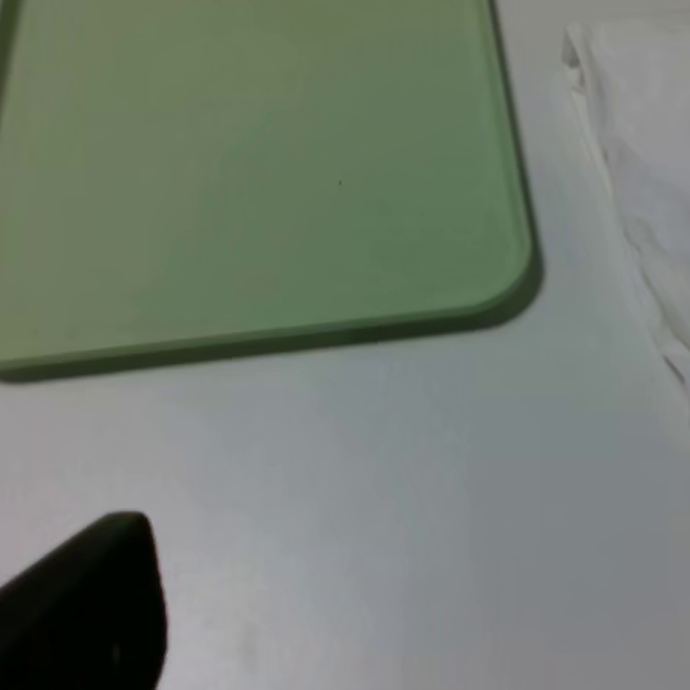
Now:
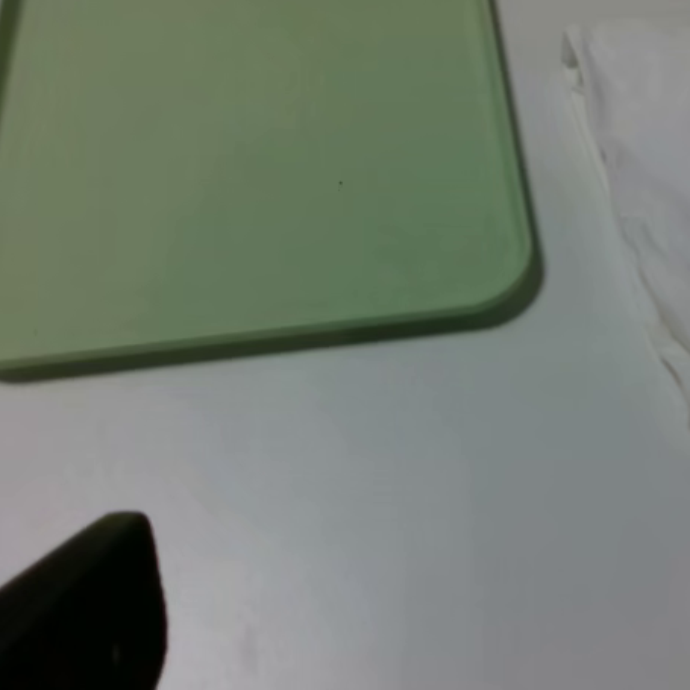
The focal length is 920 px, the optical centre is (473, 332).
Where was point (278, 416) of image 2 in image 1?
[278, 415]
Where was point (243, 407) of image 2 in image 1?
[243, 406]
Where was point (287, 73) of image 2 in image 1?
[287, 71]
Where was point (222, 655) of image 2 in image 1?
[222, 656]
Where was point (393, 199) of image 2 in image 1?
[394, 198]
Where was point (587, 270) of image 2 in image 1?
[588, 270]
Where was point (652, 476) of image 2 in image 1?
[654, 476]
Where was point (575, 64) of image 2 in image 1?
[576, 63]
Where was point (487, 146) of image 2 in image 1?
[488, 145]
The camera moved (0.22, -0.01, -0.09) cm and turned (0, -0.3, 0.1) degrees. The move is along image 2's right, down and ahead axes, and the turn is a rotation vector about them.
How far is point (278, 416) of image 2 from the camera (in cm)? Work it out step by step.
Match in image 1: (278, 415)
Lens distortion: small
Without the rotation = (278, 415) rotated by (0, 0.3, -0.1) degrees = (283, 415)
Shift in x = 283 - 278 = 5 px, too small to triangulate
Estimated depth ~ 28.7 cm
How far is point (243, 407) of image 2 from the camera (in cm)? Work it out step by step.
Match in image 1: (243, 406)
Lens distortion: small
Without the rotation = (243, 406) rotated by (0, 0.3, -0.1) degrees = (248, 406)
Shift in x = 248 - 243 = 5 px, too small to triangulate
Estimated depth ~ 29.0 cm
